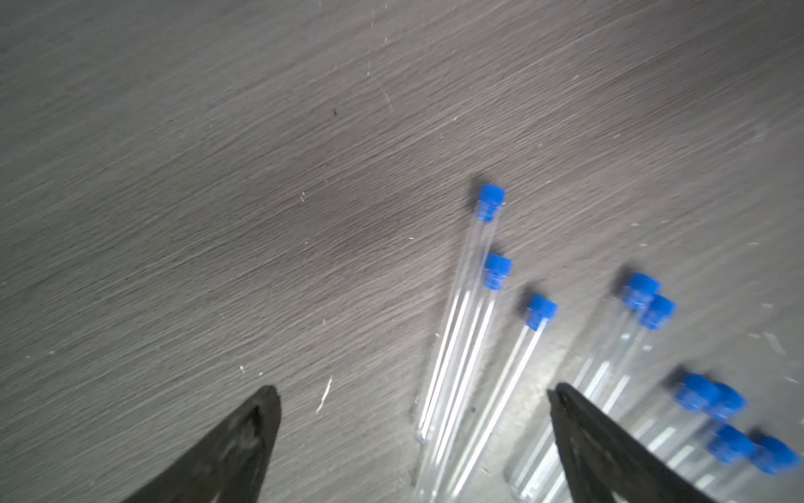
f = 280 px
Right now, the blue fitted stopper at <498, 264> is 11.2 centimeters from the gripper tips.
